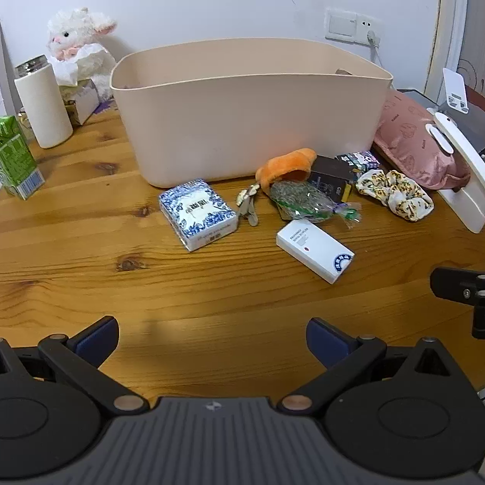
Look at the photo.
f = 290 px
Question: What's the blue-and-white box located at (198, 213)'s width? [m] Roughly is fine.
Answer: ~0.05 m.

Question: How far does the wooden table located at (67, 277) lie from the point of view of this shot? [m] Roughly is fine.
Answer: ~0.23 m.

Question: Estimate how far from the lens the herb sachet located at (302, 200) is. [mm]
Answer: ~233 mm.

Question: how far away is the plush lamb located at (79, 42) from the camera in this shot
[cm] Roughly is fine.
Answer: ~41 cm.

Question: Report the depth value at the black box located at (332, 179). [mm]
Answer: ~252 mm.

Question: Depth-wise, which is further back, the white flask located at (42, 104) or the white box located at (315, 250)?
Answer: The white flask.

